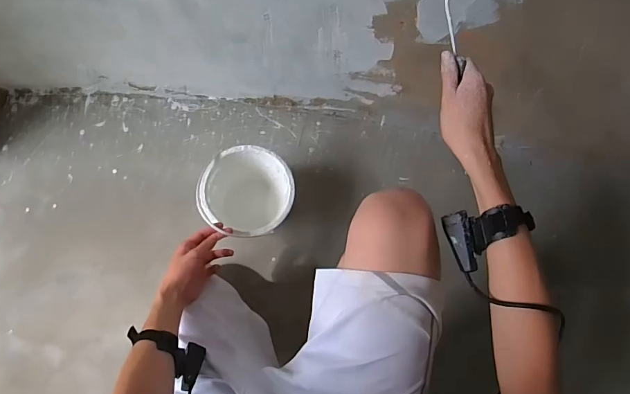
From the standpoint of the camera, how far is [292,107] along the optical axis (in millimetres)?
1023

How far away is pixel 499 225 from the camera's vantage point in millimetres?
445

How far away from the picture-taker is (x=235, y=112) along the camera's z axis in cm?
101.5

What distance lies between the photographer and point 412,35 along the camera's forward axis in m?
0.70

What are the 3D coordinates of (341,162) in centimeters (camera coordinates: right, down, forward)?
(6.4, -8.2, 101.0)

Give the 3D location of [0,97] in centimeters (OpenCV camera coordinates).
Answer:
(-85.7, -28.8, 92.2)

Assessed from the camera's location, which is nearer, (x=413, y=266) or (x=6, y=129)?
(x=413, y=266)

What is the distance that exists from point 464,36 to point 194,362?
69.6cm

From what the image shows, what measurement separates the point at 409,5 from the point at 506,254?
1.352 feet

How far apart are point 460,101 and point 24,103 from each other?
109.4 cm

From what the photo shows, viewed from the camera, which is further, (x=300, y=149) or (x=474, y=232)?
(x=300, y=149)

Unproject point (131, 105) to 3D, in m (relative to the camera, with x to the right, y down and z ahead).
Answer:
(-0.456, -0.234, 0.982)

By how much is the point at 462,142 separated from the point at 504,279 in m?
0.16

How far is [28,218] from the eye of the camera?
88.0 cm

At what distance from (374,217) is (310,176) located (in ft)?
1.75

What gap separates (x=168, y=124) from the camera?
0.98 metres

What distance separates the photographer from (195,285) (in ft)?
2.25

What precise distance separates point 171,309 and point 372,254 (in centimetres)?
34.1

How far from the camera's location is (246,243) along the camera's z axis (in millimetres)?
926

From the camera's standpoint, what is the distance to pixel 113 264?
89.1cm

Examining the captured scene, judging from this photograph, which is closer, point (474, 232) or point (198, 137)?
point (474, 232)
